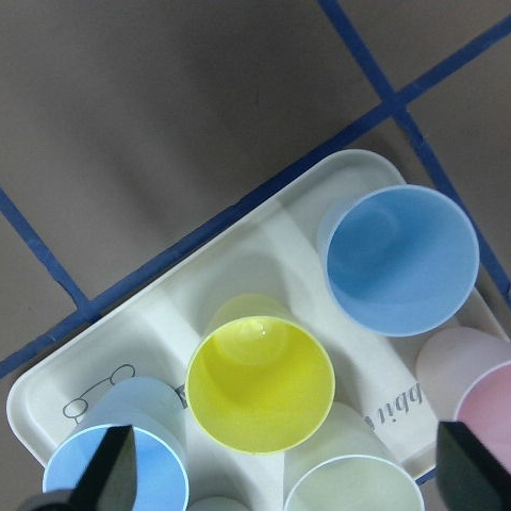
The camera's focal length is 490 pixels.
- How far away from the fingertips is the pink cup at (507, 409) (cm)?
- 21.0 centimeters
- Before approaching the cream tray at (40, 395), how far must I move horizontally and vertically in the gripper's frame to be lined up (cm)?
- left: 15.2 centimeters / down: 5.6 centimeters
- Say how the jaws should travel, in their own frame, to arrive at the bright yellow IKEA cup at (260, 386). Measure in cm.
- left: 0.4 centimeters / down: 4.0 centimeters / forward: 14.6 centimeters
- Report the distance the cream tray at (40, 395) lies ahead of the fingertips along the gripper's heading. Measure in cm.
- 16.9 centimeters
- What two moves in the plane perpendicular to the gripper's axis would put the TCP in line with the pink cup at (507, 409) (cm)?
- right: 14.8 centimeters / down: 5.2 centimeters
